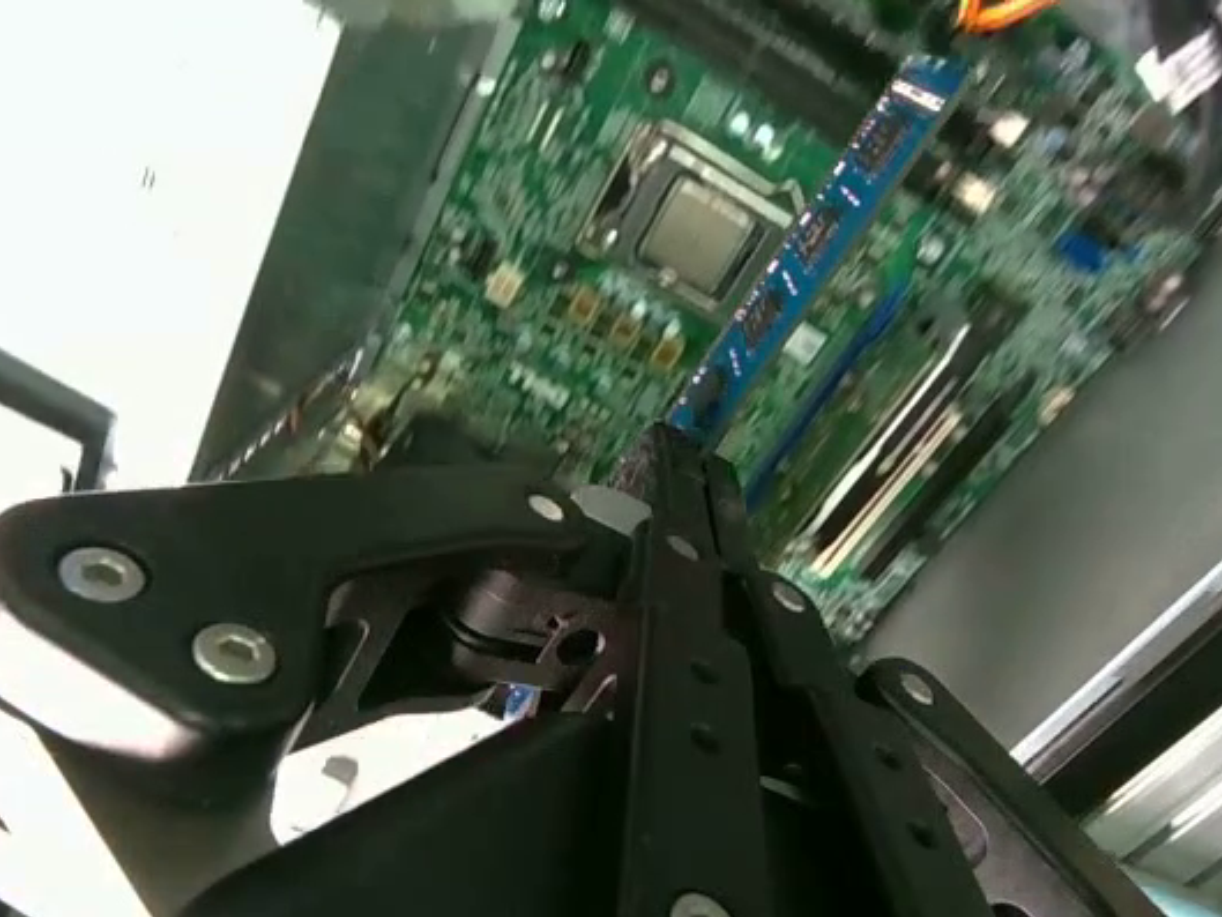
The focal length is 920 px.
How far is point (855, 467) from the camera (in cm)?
30.2
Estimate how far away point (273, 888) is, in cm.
6.2
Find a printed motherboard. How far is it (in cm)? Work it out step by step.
Location: (650, 148)
Endpoints: (465, 126), (1081, 383)
Apparent span = sqrt((1081 - 465)^2 + (383 - 126)^2) = 667 px
Physical span ≈ 24.9 cm
Depth = focal length * physical span / apparent span = 920 * 24.9 / 667 = 34.3 cm
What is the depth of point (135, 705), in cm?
6.8
